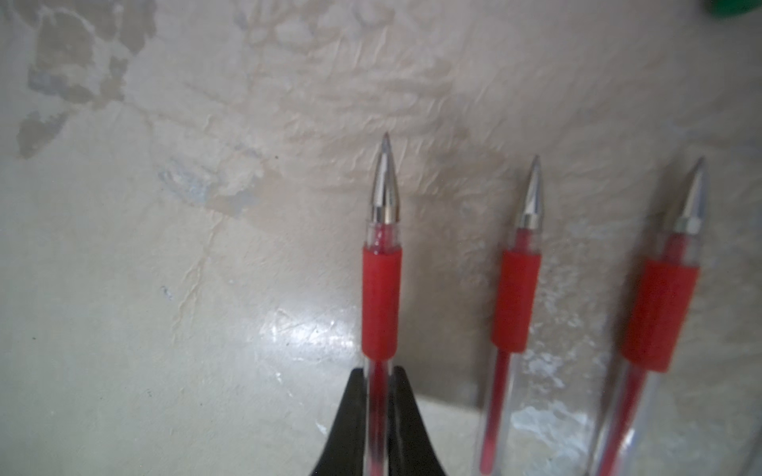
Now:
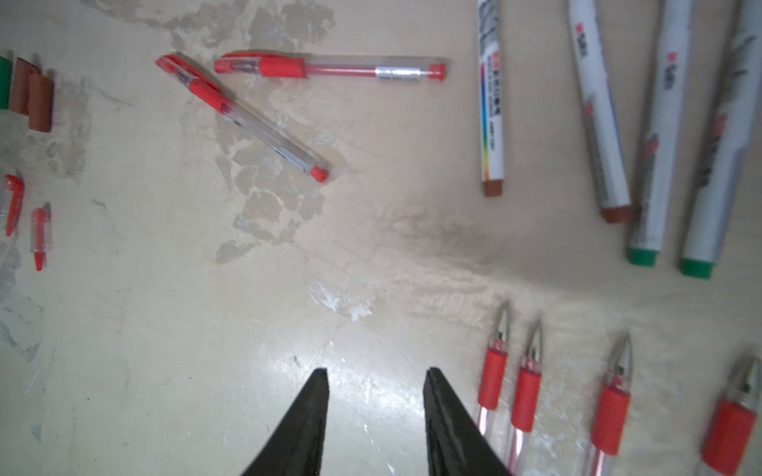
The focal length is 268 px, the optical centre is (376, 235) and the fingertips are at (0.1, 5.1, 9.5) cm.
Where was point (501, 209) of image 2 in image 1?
out of view
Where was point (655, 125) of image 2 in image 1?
out of view
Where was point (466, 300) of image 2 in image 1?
[411, 150]
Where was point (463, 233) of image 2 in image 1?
[397, 19]
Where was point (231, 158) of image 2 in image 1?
out of view
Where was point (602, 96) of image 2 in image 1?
out of view
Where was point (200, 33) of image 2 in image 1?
out of view
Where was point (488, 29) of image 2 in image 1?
out of view
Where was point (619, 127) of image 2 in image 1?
out of view
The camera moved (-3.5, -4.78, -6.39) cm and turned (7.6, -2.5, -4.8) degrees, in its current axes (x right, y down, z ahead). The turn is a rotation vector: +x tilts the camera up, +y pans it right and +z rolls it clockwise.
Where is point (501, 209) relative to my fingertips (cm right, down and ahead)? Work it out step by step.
In image 1: out of view, so can't triangulate
Estimated depth ≈ 14.8 cm
Right of the camera = (x - centre x) · depth / focal length = (501 - 376) · 14.8 / 268 = 6.9 cm
Down from the camera = (y - centre y) · depth / focal length = (209 - 235) · 14.8 / 268 = -1.4 cm
From the fingertips = (right, down, depth) - fingertips = (6.9, -1.4, 14.8) - (0.1, 5.1, 9.5) = (6.8, -6.5, 5.3) cm
Would closing now pinch that exact spot? no
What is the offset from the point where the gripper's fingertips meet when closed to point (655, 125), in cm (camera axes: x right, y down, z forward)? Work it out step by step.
In image 1: out of view, so can't triangulate
Estimated depth ≈ 12.4 cm
Right of the camera ≈ 12.9 cm
Down from the camera ≈ -4.8 cm
From the fingertips = (right, down, depth) - fingertips = (12.9, -4.8, 12.4) - (0.1, 5.1, 9.5) = (12.8, -9.9, 2.9) cm
Would closing now pinch that exact spot? no
